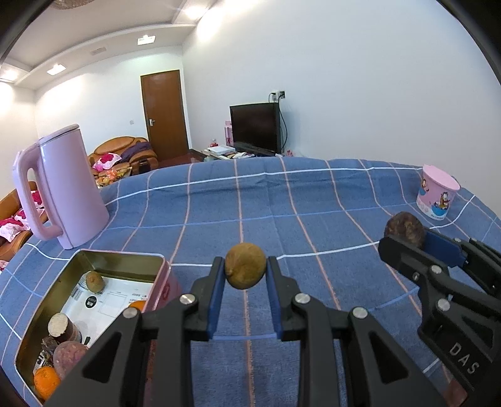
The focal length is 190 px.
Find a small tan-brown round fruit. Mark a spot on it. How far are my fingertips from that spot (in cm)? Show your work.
Where the fingertips would meet: pixel (244, 264), depth ≈ 13.1 cm
Small tan-brown round fruit: pixel (246, 260), depth ≈ 10.7 cm
Ahead = object depth - fingertip depth = 10.7 - 13.1 = -2.4 cm
Right of the fingertips ≈ 0.1 cm
Down from the fingertips ≈ -0.8 cm
Straight-line distance = √(ahead² + right² + down²) = √((-2.4)² + 0.1² + (-0.8)²) = 2.5 cm
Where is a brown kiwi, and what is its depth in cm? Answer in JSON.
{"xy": [404, 225], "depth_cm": 9.6}
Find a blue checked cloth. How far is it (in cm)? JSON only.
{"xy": [319, 215], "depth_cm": 29.0}
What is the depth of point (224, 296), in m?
0.179
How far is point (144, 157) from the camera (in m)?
2.755
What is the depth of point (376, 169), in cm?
32.7
